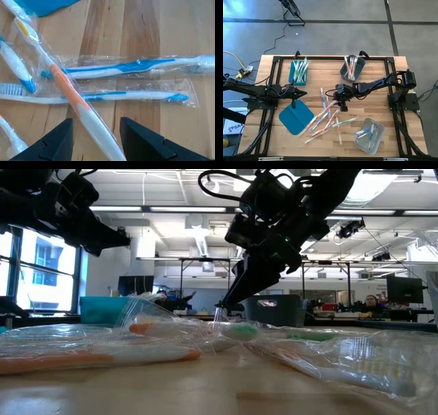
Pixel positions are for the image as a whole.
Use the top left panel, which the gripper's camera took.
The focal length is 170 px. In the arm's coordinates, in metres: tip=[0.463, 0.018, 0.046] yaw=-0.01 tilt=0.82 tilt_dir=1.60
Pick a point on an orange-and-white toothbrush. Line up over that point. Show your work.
Orange-and-white toothbrush: pixel (80, 107)
Going straight down, the gripper lands at: (97, 136)
Gap right in the picture ~ -0.015 m
Gap up in the picture ~ 0.023 m
Picture right, in the arm's axes = (cos(yaw), sin(yaw)) = (cos(-0.01), sin(-0.01)) = (1.000, -0.010)
Picture up, in the arm's axes = (-sin(yaw), cos(yaw)) = (0.010, 1.000)
Move = gap right * picture right + gap up * picture up = -0.015 * (1.000, -0.010) + 0.023 * (0.010, 1.000) = (-0.015, 0.023) m
New position = tip + move = (0.463, 0.018) + (-0.015, 0.023) = (0.448, 0.041) m
Length of the move = sqrt((-0.015)**2 + 0.023**2) = 0.027 m
Already lined up (within 0.02 m)? 0.027 >= 0.02, so no
